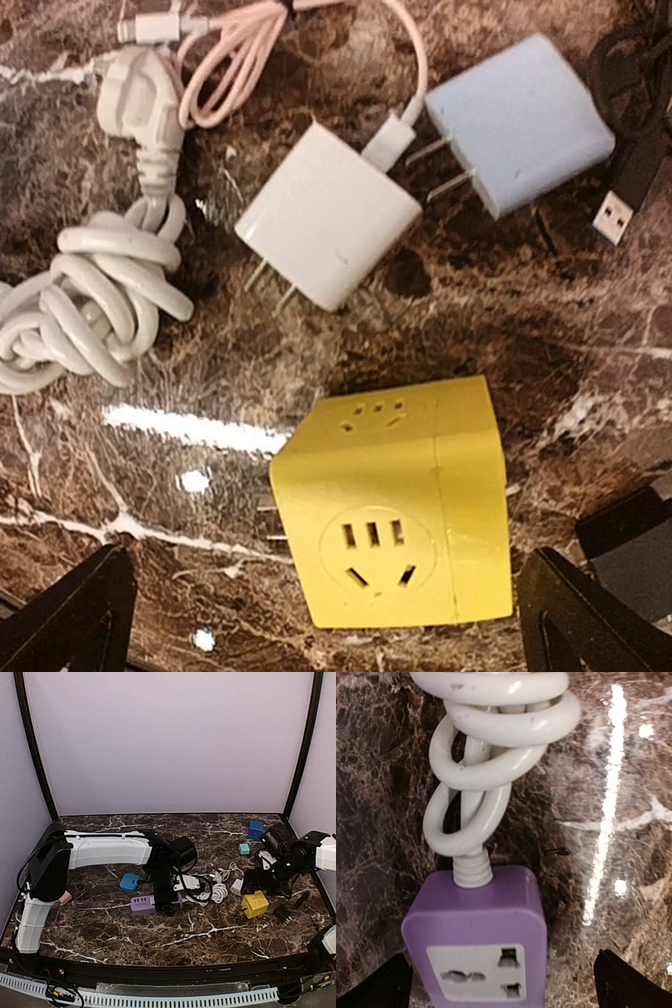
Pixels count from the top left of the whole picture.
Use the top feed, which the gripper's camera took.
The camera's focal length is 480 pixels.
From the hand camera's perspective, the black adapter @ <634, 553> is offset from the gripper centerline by 3.8cm down.
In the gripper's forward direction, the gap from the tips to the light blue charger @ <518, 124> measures 6.9cm.
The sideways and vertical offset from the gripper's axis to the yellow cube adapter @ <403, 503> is 1.9cm to the right and 0.2cm up.
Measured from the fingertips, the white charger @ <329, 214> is 9.7cm away.
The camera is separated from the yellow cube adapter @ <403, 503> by 11.3cm.
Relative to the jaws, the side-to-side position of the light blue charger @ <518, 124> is 5.3cm to the right.
